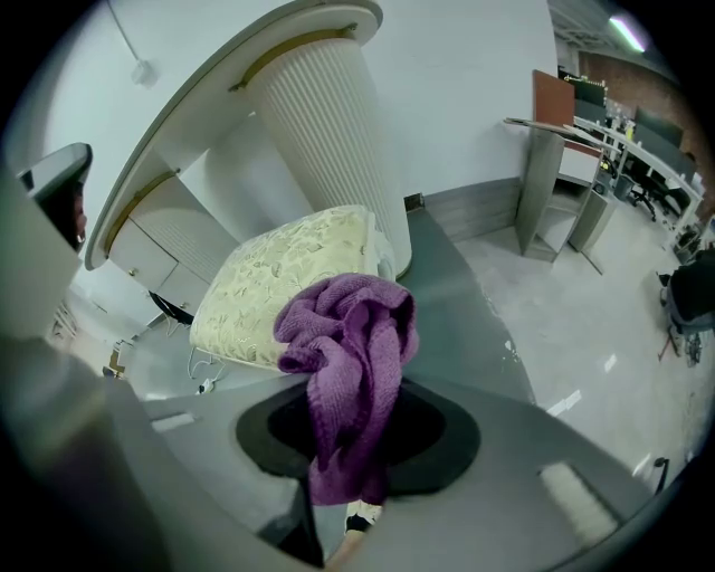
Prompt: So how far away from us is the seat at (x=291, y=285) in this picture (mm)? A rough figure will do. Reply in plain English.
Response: Looks like 175 millimetres.

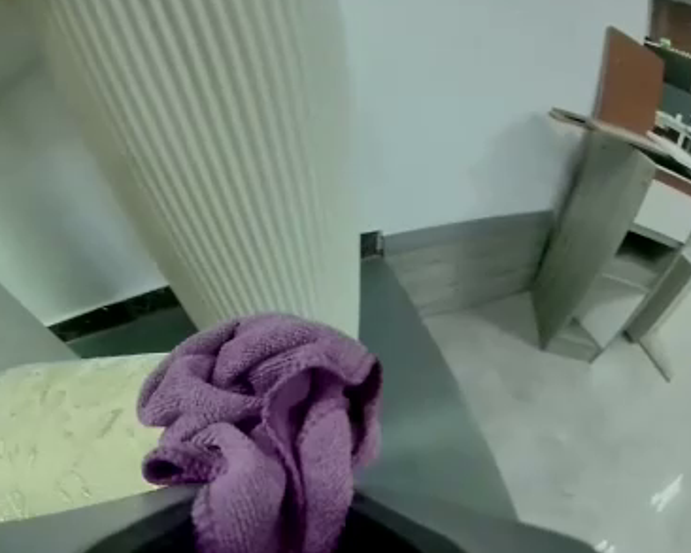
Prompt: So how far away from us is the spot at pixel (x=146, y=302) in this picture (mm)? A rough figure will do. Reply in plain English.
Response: Looks like 710 millimetres.

